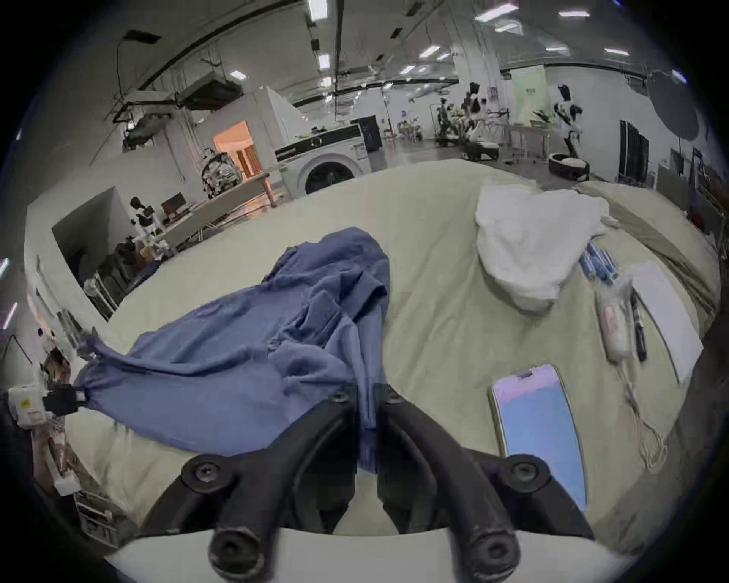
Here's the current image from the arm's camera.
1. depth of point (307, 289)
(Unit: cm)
About 27 cm from the camera.
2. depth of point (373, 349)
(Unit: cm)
About 19 cm from the camera.
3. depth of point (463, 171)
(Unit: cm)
About 66 cm from the camera.
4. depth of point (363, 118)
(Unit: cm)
About 575 cm from the camera.
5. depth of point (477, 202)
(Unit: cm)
About 42 cm from the camera.
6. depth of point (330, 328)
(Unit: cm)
About 20 cm from the camera.
